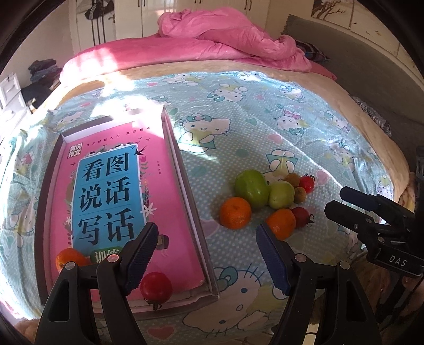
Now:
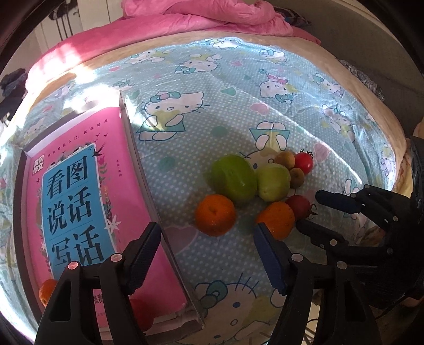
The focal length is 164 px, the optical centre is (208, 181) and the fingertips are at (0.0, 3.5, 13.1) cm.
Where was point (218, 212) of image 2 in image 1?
[240, 209]
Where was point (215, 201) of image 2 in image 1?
[237, 201]
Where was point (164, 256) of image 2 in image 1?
[190, 240]
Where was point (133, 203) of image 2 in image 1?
[169, 196]
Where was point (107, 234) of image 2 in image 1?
[142, 217]
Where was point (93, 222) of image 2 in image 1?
[130, 206]
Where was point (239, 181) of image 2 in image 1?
[256, 189]
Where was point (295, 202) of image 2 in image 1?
[297, 212]
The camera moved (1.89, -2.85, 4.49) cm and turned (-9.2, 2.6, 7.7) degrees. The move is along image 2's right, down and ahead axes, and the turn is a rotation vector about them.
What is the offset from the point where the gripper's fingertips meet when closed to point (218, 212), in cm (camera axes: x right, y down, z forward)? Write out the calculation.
Same point in image 1: (240, 209)
Lens distortion: small
Corrected for the turn = (240, 209) rotated by (9.2, -2.6, -7.7) degrees = (234, 178)
Shift in y = 178 - 212 = -34 px
Pixels from centre = 178 - 181 = -3 px
Depth = (focal length · move down - pixels from centre · move ahead) / shift = (164 · (-2.85) - (-3) · 4.49) / (-34) = (-467.4 - (-13.47)) / (-34) = -453.93 / (-34) = 13.4 cm
Right of the camera = (x - centre x) · depth / focal length = (218 - 208) · 13.4 / 164 = 0.8 cm
Down from the camera = (y - centre y) · depth / focal length = (212 - 181) · 13.4 / 164 = 2.5 cm
From the fingertips = (right, down, depth) - fingertips = (0.8, 2.5, 13.4) - (0.0, 3.5, 13.1) = (0.8, -1.0, 0.3) cm
Is that point where the fingertips would close? maybe
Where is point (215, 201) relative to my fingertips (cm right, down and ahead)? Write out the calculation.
Same point in image 1: (237, 201)
Lens distortion: small
Corrected for the turn = (237, 201) rotated by (9.2, -2.6, -7.7) degrees = (230, 171)
Shift in y = 171 - 201 = -30 px
Pixels from centre = 171 - 181 = -10 px
Depth = (focal length · move down - pixels from centre · move ahead) / shift = (164 · (-2.85) - (-10) · 4.49) / (-30) = (-467.4 - (-44.9)) / (-30) = -422.5 / (-30) = 14.1 cm
Right of the camera = (x - centre x) · depth / focal length = (215 - 208) · 14.1 / 164 = 0.6 cm
Down from the camera = (y - centre y) · depth / focal length = (201 - 181) · 14.1 / 164 = 1.7 cm
From the fingertips = (right, down, depth) - fingertips = (0.6, 1.7, 14.1) - (0.0, 3.5, 13.1) = (0.6, -1.8, 1.0) cm
Is that point where the fingertips would close? maybe
